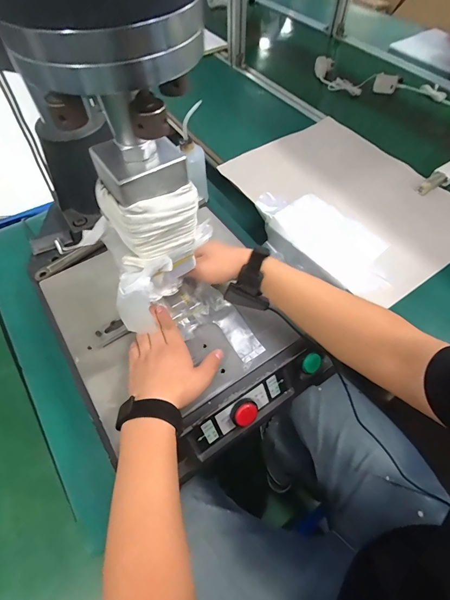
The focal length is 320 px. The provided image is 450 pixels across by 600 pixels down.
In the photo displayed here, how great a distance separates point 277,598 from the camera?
477 millimetres

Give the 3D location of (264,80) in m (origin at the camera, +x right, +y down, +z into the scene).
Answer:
(0.124, -0.682, 1.005)

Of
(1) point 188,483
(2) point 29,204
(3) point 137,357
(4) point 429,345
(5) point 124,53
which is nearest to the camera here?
(5) point 124,53

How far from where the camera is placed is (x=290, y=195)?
785 millimetres

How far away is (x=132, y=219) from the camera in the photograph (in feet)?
1.070

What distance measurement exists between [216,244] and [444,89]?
0.966 meters

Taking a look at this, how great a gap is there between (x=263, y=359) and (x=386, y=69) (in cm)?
119.8

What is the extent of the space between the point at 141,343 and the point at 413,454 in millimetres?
532

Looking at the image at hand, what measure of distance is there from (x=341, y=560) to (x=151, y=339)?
1.484ft

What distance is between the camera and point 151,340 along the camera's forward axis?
465 mm

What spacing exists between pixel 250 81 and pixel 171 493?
1.132m

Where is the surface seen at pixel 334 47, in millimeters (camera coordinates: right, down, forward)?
(436, -1007, 1288)

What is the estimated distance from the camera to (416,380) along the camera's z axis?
0.386m

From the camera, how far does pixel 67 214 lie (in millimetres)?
633

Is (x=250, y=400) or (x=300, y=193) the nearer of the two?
(x=250, y=400)

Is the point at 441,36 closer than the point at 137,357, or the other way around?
the point at 137,357

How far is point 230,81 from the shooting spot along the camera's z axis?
107.5cm

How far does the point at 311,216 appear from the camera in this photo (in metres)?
0.655

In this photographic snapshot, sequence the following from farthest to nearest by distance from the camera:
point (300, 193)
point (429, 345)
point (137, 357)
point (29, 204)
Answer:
1. point (29, 204)
2. point (300, 193)
3. point (137, 357)
4. point (429, 345)

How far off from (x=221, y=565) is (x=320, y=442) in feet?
0.899

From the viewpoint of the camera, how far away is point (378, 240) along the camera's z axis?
2.001 ft

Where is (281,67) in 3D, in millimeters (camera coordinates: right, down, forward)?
(195, -798, 1110)

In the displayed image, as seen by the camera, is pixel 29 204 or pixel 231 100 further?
pixel 231 100
